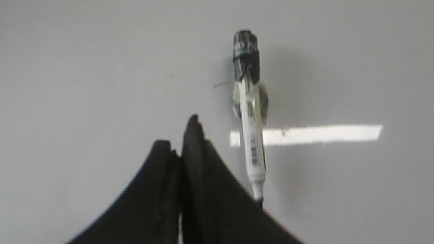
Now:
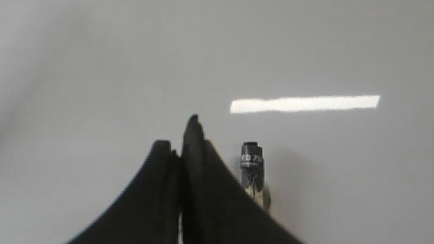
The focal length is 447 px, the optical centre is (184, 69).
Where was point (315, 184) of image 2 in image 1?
[318, 84]
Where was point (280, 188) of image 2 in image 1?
[279, 90]
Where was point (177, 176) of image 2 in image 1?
on the gripper
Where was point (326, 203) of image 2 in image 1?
[331, 104]
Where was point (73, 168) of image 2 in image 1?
[44, 74]
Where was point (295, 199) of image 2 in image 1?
[296, 101]
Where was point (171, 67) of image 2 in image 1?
out of view
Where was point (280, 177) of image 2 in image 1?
[278, 78]
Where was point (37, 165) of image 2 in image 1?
[3, 71]
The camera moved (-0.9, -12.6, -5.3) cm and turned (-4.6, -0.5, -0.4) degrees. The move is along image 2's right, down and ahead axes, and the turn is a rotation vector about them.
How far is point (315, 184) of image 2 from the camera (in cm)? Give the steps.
In image 1: (318, 84)
Lens distortion: small
Corrected for the turn = (318, 84) rotated by (4.6, 0.5, 0.4) degrees = (322, 49)
Shift in y = 49 - 184 = -135 px
Pixels from centre = 49 - 69 = -20 px
Depth = (focal length * move down - pixels from centre * move ahead) / shift = (447 * (-12.6) - (-20) * (-5.3)) / (-135) = (-5632.2 - 106) / (-135) = -5738.2 / (-135) = 42.5 cm
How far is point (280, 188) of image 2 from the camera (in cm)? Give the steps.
In image 1: (279, 90)
Lens distortion: small
Corrected for the turn = (279, 90) rotated by (4.6, 0.5, 0.4) degrees = (283, 55)
Shift in y = 55 - 188 = -133 px
Pixels from centre = 55 - 69 = -14 px
Depth = (focal length * move down - pixels from centre * move ahead) / shift = (447 * (-12.6) - (-14) * (-5.3)) / (-133) = (-5632.2 - 74.2) / (-133) = -5706.4 / (-133) = 42.9 cm
